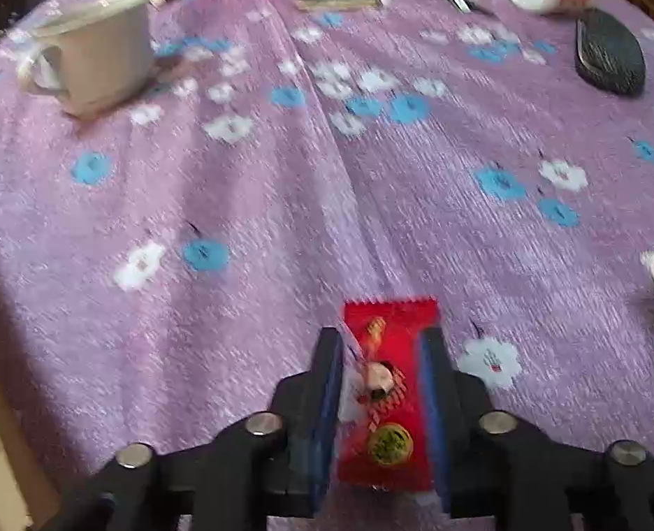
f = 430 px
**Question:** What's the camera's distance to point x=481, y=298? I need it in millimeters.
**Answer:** Approximately 165 millimeters.

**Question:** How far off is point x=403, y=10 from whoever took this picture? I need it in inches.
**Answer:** Approximately 14 inches.

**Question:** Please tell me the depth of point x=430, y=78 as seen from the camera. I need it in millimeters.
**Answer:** Approximately 263 millimeters.

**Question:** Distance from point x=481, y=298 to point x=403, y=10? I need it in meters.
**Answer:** Approximately 0.32 meters.

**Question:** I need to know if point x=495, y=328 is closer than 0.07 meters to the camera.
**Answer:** No.

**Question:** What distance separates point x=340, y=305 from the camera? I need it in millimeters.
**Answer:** Approximately 163 millimeters.

